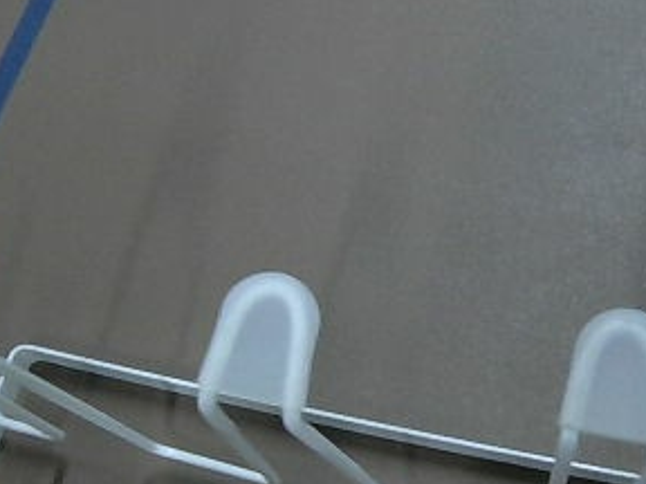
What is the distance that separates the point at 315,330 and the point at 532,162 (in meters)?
0.20

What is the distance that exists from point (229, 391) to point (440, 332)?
17.2cm

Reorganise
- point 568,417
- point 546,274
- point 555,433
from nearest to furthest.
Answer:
point 568,417, point 555,433, point 546,274

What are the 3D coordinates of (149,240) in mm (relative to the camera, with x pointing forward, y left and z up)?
(386, 62, 0)

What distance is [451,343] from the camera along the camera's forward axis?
1.166 feet

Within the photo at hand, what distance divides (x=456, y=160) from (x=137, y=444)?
0.500 ft

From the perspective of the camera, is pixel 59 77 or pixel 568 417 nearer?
pixel 568 417

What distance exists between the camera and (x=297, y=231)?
38.0 cm

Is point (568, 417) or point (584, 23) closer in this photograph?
point (568, 417)

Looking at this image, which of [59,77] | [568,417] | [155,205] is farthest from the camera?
[59,77]

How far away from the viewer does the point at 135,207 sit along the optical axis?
0.39 metres

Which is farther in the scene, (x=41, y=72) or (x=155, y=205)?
(x=41, y=72)

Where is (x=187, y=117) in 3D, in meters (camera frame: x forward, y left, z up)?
(0.405, 0.050, 0.046)

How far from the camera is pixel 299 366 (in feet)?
0.64

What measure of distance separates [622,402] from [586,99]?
0.737 ft

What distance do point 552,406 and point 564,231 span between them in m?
0.07

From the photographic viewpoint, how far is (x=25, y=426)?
14.00 inches

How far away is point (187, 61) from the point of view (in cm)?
41.5

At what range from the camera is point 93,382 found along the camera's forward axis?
36.4cm

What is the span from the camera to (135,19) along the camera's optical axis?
0.42 meters

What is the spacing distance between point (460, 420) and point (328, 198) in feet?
0.32

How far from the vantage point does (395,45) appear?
40.7 centimetres

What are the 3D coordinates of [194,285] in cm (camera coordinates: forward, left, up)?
(37.6, 4.5, -1.6)
